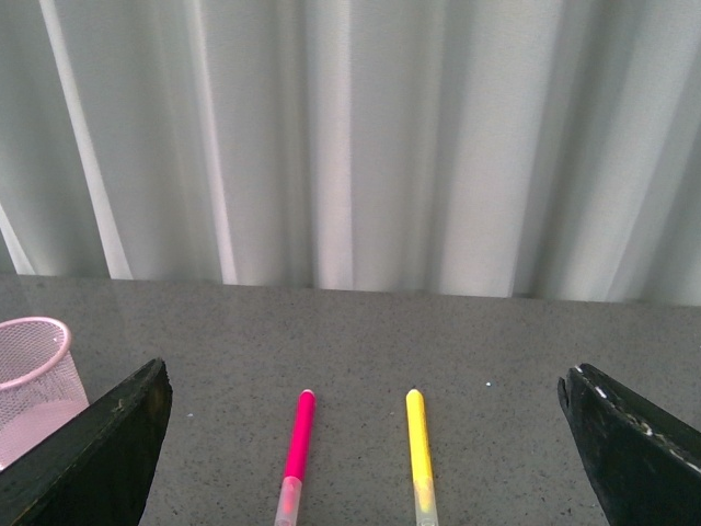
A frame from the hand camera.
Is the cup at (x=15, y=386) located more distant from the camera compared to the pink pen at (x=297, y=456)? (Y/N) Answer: N
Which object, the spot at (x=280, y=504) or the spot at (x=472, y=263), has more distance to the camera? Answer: the spot at (x=472, y=263)
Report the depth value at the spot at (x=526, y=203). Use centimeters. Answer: around 57.7 centimetres
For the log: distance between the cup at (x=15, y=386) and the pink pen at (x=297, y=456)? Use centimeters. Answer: around 20.8 centimetres
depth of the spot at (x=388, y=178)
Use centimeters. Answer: around 57.9 centimetres
